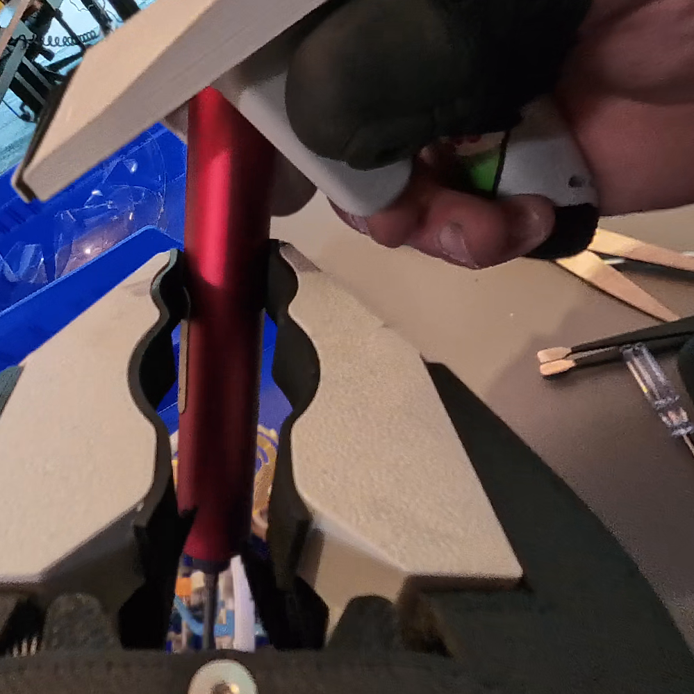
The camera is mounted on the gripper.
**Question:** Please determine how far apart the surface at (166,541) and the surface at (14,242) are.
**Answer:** 59.1 cm

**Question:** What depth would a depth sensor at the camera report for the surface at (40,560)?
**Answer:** 6.0 cm

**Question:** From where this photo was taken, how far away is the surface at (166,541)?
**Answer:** 7.6 cm

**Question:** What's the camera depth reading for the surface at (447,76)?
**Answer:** 10.2 cm

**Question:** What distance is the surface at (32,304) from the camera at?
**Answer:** 36.5 cm

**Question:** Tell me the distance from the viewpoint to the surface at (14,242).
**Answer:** 54.0 cm

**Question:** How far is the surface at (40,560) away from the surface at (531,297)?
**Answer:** 31.4 cm

